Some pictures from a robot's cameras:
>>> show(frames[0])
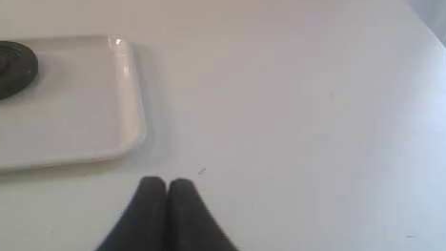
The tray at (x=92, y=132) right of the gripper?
No.
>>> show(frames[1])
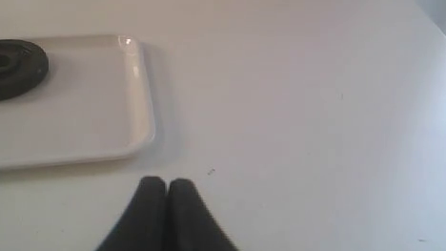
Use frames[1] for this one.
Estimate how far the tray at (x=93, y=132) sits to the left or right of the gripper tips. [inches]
left 2.3
